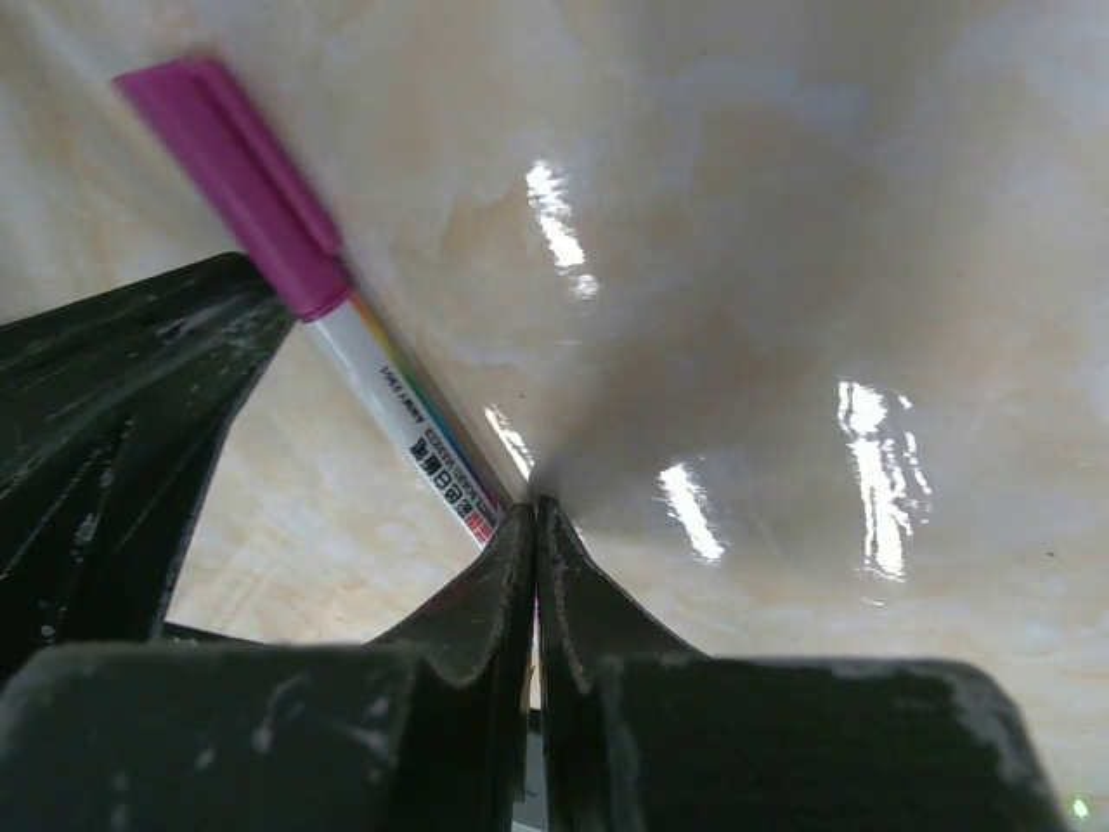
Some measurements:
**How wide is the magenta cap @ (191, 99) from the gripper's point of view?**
14 millimetres

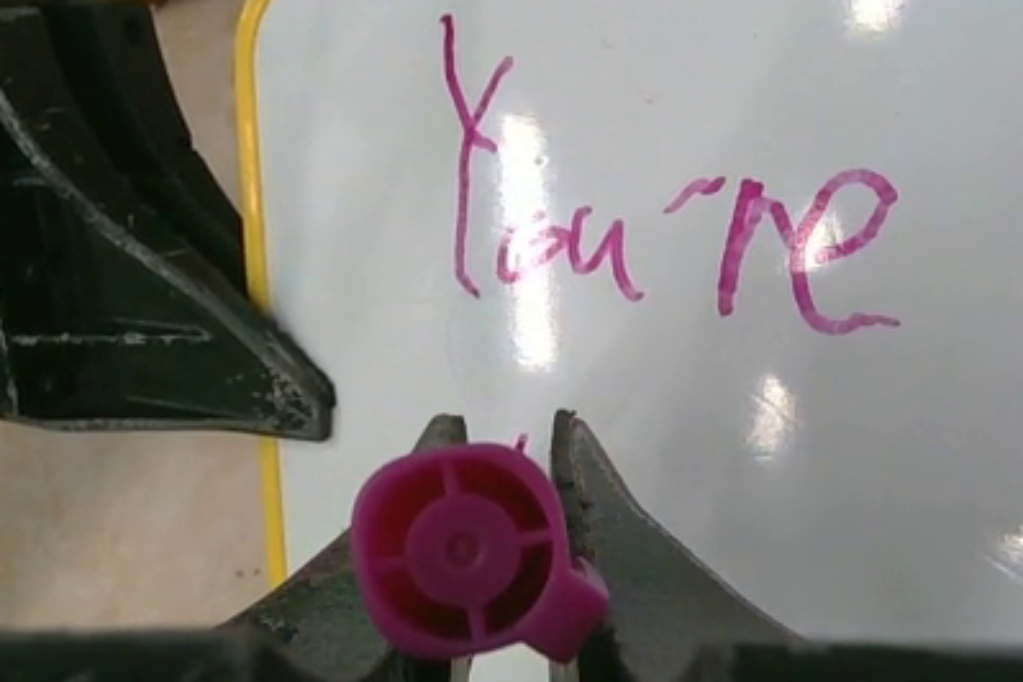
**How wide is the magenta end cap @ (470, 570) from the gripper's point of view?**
16 millimetres

